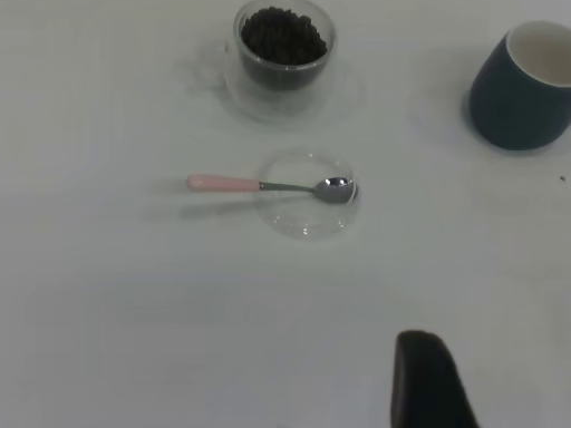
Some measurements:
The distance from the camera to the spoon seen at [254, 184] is 56.5 centimetres.
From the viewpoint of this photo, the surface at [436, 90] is 65.5 centimetres away.
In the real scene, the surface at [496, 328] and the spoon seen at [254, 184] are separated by 22.3 centimetres, point to point.
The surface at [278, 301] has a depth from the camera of 52.0 centimetres.
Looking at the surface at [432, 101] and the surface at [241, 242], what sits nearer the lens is the surface at [241, 242].
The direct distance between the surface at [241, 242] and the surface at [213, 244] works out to 2.2 centimetres.
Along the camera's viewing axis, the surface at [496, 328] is 53.1 centimetres out.
